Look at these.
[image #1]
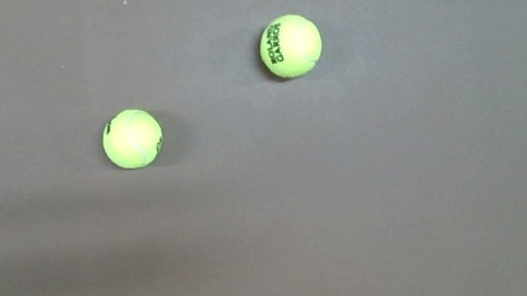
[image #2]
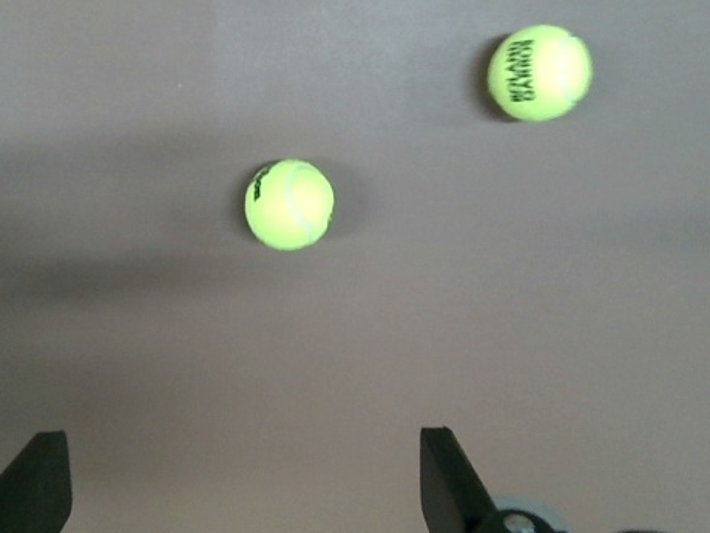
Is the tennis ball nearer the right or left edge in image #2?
right
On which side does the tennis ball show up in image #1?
left
